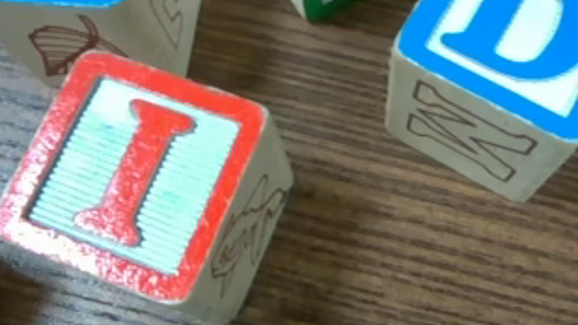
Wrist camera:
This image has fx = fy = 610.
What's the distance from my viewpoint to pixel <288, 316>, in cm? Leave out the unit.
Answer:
10.8
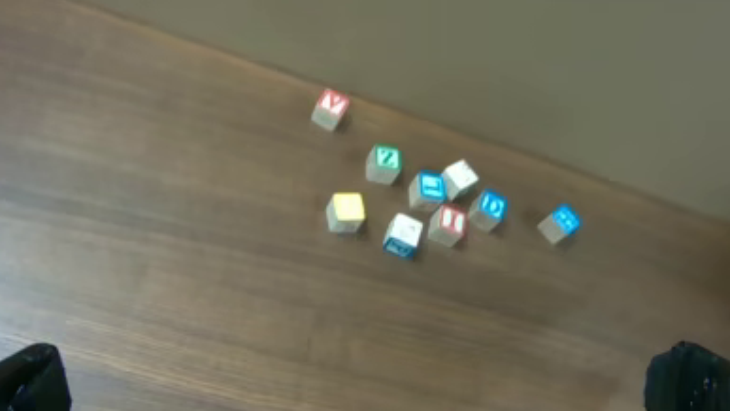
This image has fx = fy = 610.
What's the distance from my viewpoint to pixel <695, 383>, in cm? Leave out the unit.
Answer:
8.9
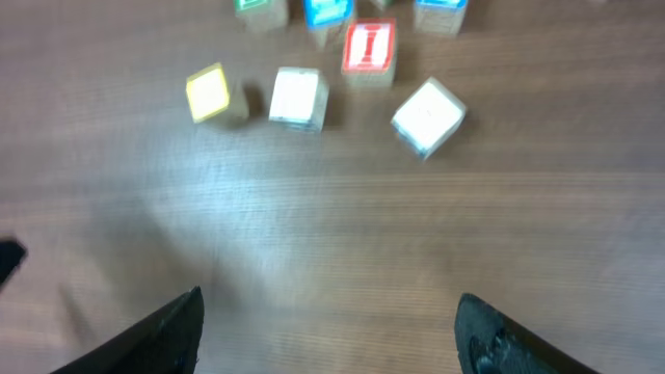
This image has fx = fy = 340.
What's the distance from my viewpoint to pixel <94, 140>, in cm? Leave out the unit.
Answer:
30.4
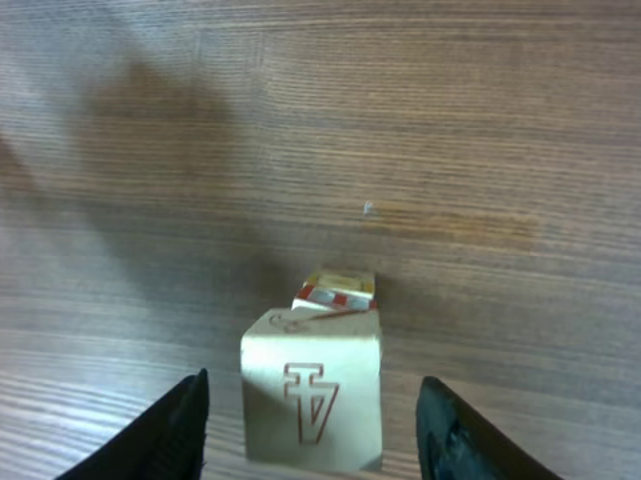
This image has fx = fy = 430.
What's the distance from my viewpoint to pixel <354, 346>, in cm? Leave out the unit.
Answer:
9.6
